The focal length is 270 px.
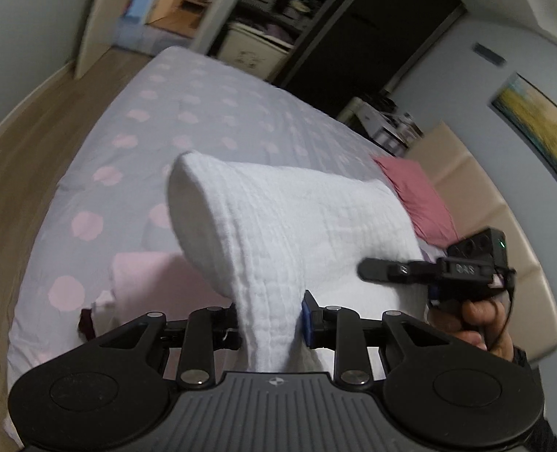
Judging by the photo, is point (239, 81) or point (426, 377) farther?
point (239, 81)

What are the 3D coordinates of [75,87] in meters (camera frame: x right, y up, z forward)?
(-1.404, 0.974, 1.321)

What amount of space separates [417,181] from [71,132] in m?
2.114

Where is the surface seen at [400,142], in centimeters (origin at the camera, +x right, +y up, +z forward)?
(103.6, 71.1, 207.9)

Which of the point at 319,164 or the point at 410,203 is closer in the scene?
the point at 319,164

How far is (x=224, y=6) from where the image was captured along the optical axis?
1.787m

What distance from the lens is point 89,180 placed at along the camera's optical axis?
0.506 m

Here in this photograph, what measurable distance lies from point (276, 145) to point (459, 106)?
6.120ft

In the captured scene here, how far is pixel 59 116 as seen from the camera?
3.724 feet

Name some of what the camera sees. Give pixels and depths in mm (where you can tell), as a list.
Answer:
- pink folded garment [146,284]
- bed [172,109]: 830 mm
- beige headboard [494,215]: 1318 mm
- dark pink cloth [417,200]: 1461 mm
- white crinkled cloth [274,222]

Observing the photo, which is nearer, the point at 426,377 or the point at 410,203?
the point at 426,377

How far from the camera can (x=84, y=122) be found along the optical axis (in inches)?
48.43

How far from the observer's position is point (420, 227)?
135.8 cm

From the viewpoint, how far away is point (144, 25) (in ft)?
7.998

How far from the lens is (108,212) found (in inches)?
19.57

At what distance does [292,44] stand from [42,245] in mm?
2657

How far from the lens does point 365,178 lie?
54.68 inches

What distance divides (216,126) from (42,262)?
721mm
